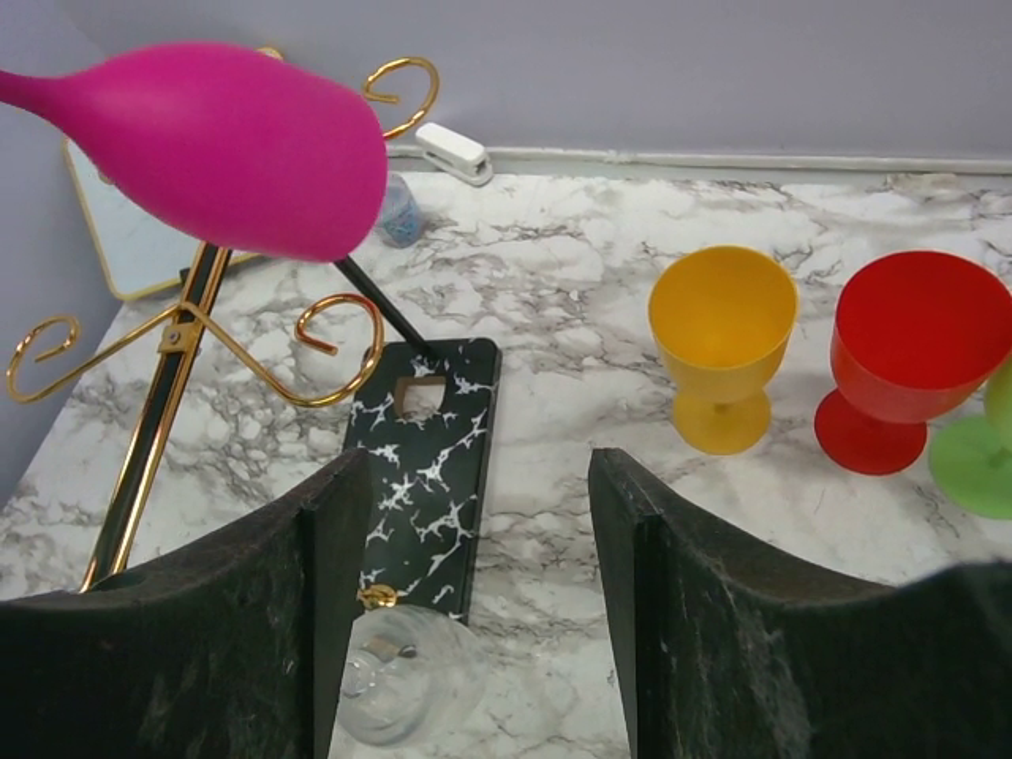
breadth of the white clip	5 centimeters
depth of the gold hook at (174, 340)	31 centimeters
